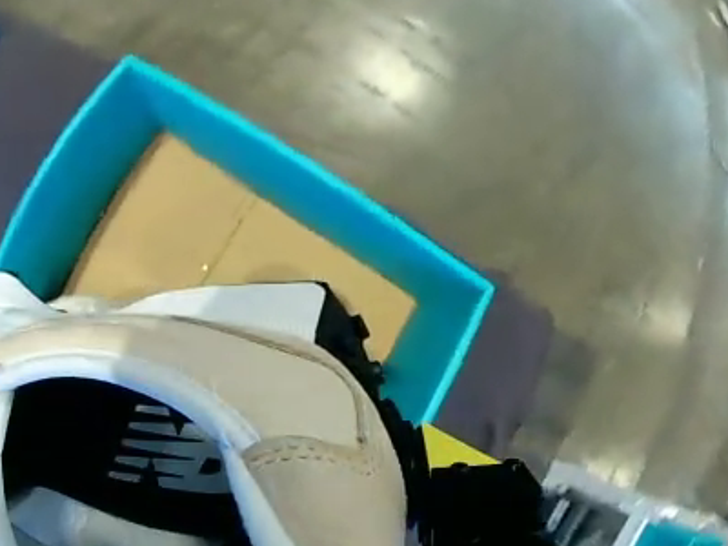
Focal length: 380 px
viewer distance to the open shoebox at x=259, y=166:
313 millimeters
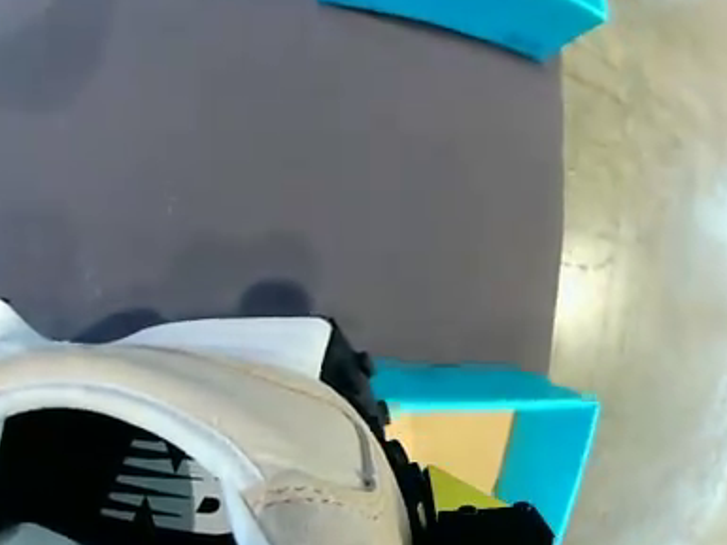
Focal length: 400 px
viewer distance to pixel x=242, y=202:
379 millimeters
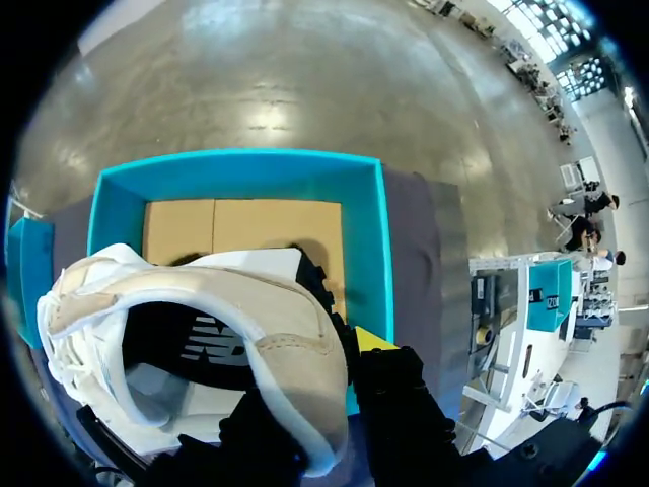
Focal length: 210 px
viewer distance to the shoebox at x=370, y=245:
253 millimeters
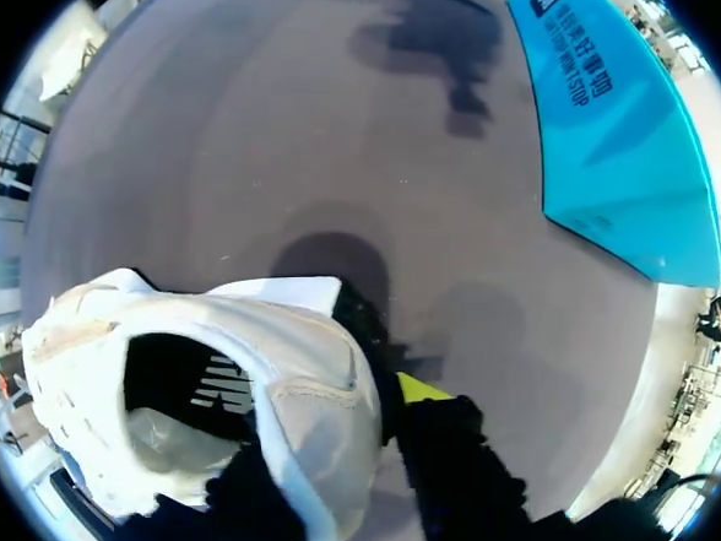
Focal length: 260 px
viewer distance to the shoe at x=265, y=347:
75 millimeters
